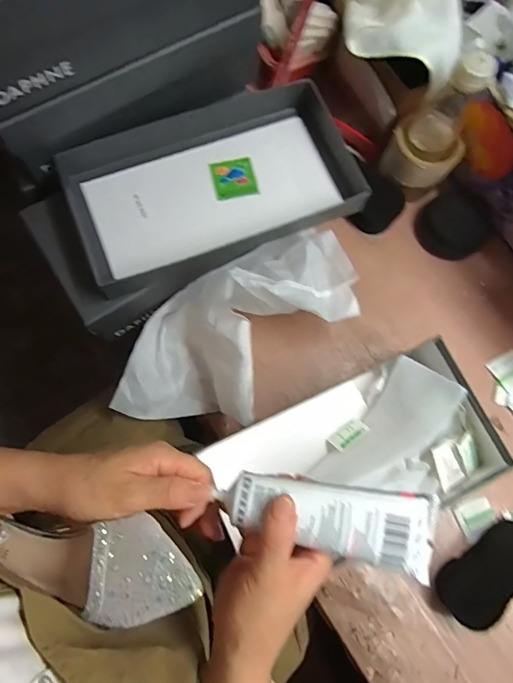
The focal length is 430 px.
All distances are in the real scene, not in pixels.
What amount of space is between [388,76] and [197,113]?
0.809 feet

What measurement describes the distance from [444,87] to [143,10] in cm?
34.1

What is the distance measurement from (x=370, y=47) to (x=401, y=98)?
72 mm

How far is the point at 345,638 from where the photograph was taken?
18.54 inches

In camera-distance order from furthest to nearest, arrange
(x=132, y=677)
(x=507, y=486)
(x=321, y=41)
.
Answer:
(x=321, y=41) > (x=507, y=486) > (x=132, y=677)

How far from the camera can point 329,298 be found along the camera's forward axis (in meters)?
0.495

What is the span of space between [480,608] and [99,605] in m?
0.409

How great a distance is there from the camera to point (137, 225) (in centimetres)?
48.6

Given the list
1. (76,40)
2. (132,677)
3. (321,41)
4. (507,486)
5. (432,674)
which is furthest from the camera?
(321,41)

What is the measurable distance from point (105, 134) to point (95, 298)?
18.1 cm

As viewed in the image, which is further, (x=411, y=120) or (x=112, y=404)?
(x=411, y=120)

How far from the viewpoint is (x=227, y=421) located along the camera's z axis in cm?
53.9

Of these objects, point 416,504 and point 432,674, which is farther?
point 432,674

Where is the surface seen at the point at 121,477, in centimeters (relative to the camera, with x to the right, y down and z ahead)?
(-9.4, 9.5, 30.0)

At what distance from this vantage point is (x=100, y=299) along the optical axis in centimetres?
45.9

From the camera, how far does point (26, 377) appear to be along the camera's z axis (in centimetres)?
131.1

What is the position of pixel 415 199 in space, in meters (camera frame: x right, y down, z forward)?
(0.226, -0.202, 0.610)

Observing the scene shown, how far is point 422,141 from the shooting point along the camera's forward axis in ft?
1.860

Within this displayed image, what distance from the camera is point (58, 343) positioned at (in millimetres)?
1342

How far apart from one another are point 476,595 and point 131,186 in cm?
59.4

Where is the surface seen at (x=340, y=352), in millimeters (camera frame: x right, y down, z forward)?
(105, 14, 536)

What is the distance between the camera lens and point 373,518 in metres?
0.293

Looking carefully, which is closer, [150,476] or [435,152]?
[150,476]
